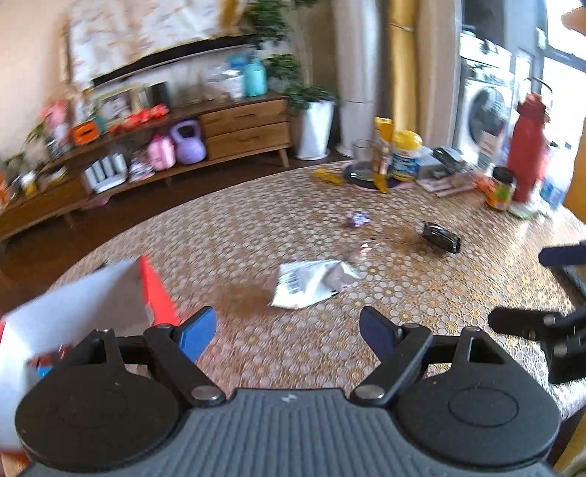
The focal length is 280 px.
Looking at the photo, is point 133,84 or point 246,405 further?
point 133,84

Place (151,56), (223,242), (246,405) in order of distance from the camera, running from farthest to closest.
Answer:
(151,56), (223,242), (246,405)

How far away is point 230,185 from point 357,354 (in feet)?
4.89

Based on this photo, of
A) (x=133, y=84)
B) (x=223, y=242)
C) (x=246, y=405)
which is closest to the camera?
(x=246, y=405)

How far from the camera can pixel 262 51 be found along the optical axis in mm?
1473

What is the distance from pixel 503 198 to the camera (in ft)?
1.54

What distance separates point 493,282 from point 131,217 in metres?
1.75

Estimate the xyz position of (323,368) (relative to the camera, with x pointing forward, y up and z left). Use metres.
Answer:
(0.292, -0.147, -0.035)

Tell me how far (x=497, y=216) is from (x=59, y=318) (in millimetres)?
807

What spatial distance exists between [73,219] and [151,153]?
2.748 feet

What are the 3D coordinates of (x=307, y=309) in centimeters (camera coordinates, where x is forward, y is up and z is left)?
(35.9, -9.3, -2.0)

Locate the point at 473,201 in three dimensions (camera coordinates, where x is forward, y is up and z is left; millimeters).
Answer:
(530, 85, -406)

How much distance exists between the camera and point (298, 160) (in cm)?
182.5

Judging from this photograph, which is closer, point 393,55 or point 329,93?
point 393,55

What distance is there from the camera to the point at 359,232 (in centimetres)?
47.5

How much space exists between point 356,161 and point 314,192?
0.12m

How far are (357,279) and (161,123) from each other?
4.867 feet

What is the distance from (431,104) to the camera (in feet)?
4.63

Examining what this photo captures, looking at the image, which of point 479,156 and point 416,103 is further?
point 416,103

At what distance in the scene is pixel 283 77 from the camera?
1.55 meters

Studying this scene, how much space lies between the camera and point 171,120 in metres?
1.39

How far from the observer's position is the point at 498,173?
1.506ft

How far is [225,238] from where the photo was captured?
1.601 feet
